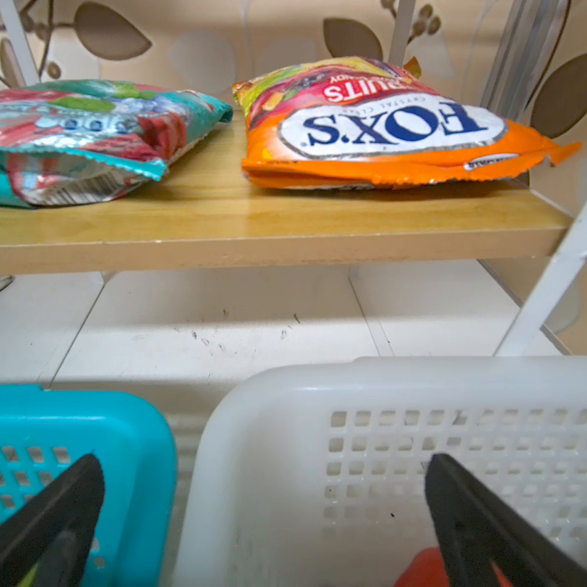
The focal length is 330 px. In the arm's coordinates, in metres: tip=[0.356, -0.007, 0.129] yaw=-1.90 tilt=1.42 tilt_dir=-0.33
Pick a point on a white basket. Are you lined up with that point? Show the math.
White basket: at (445, 396)
Spot straight below the gripper: (260, 532)
Gap right in the picture ≈ 0.077 m
Gap up in the picture ≈ 0.039 m
Picture right, in the arm's axes = (cos(yaw), sin(yaw)) = (cos(-1.90), sin(-1.90)) = (-0.323, -0.946)
Picture up, in the arm's axes = (-sin(yaw), cos(yaw)) = (0.946, -0.323)
Move = gap right × picture right + gap up × picture up = 0.077 × (-0.323, -0.946) + 0.039 × (0.946, -0.323) = (0.012, -0.085) m
New position = tip + move = (0.356, -0.007) + (0.012, -0.085) = (0.368, -0.092) m
Distance to move = √(0.012² + (-0.085)²) = 0.086 m
Lined up (within 0.02 m)? 0.086 ≥ 0.02, so no
